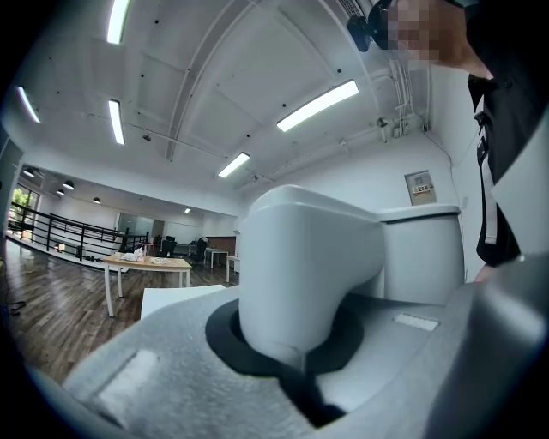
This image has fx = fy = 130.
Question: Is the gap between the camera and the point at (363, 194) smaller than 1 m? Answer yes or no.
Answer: No.

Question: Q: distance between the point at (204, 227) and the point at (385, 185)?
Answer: They're about 5.73 m apart.

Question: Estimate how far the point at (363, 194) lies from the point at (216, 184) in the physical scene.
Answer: Somewhere around 3.90 m.

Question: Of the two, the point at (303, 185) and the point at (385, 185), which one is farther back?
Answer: I'd go with the point at (303, 185).

